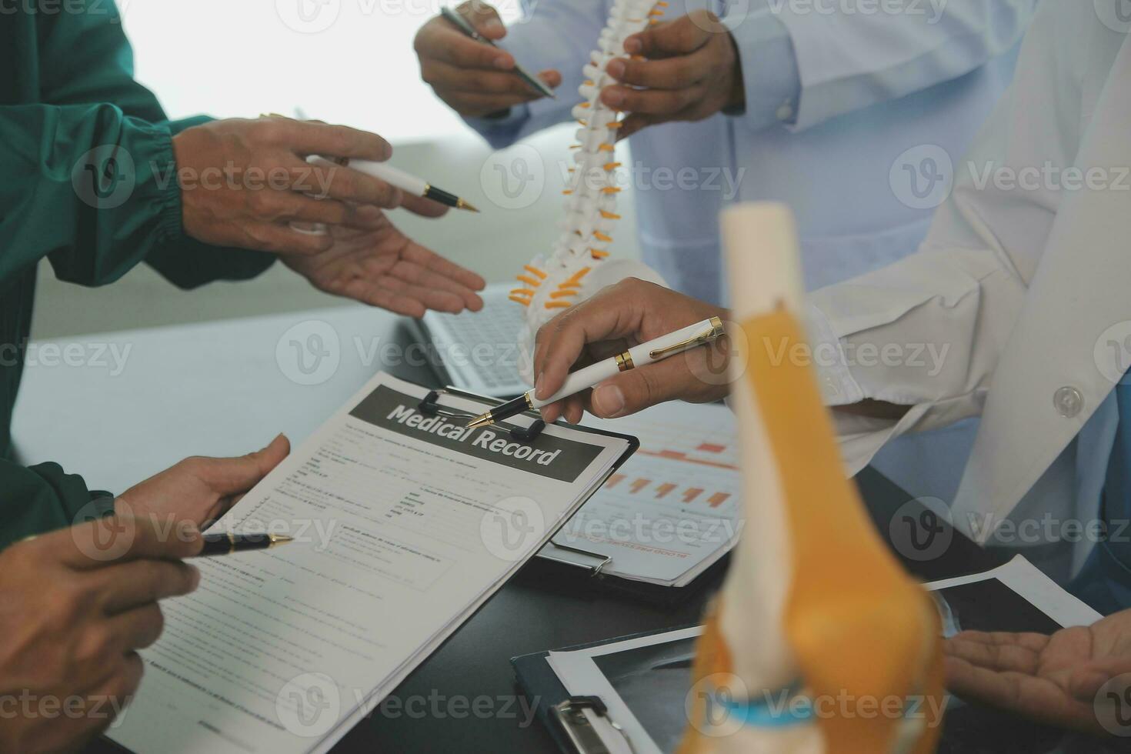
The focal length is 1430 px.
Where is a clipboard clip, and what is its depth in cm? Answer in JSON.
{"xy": [452, 414], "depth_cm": 83.3}
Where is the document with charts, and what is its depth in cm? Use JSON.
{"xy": [662, 498], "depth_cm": 89.0}
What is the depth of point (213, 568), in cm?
78.0
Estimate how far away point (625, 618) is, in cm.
78.1
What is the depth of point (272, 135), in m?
1.005
